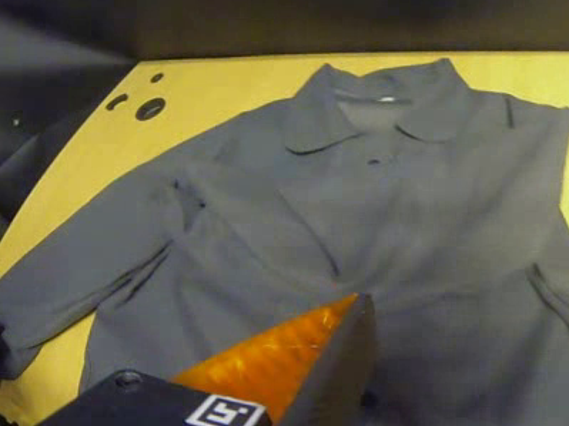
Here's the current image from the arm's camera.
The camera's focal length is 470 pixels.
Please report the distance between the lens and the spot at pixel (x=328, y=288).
Around 36.9 cm.

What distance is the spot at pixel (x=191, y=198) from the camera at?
Around 47.0 cm.

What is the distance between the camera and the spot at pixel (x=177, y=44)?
Around 70.3 cm.

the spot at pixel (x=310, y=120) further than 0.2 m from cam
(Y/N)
Y.

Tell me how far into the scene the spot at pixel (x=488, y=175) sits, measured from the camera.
Around 39.9 cm.

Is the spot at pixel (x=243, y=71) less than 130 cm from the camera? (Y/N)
Y.

